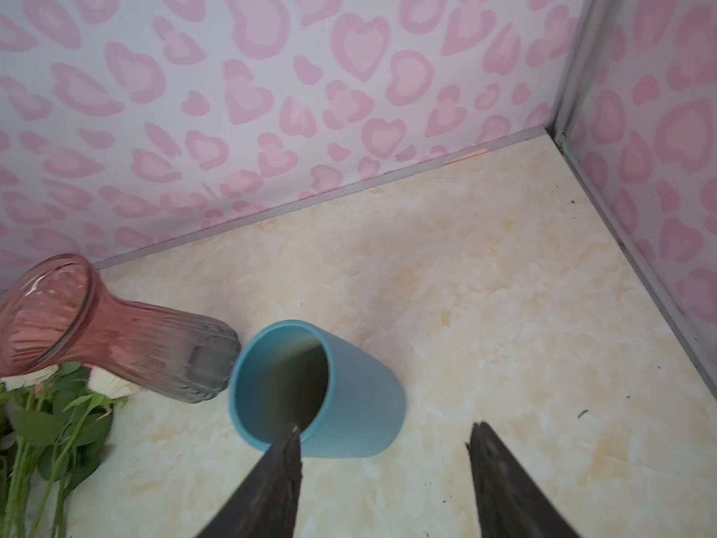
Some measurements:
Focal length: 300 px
**Question:** How far is the pink vase from where the fingertips are?
**Answer:** approx 35.2 cm

